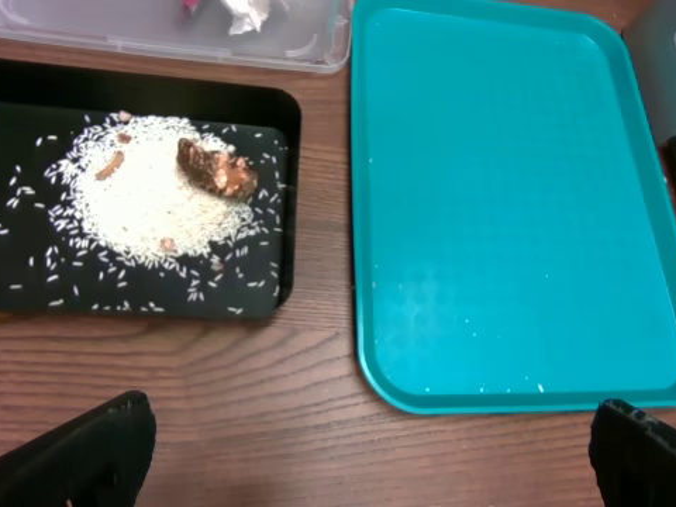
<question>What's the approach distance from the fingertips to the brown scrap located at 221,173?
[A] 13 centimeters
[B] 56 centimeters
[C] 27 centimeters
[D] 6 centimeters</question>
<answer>C</answer>
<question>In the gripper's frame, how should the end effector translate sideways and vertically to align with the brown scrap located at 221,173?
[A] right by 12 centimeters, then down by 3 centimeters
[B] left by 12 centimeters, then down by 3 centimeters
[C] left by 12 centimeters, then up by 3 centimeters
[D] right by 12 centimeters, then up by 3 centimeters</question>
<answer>B</answer>
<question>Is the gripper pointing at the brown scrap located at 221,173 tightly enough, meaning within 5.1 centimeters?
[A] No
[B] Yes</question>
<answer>A</answer>
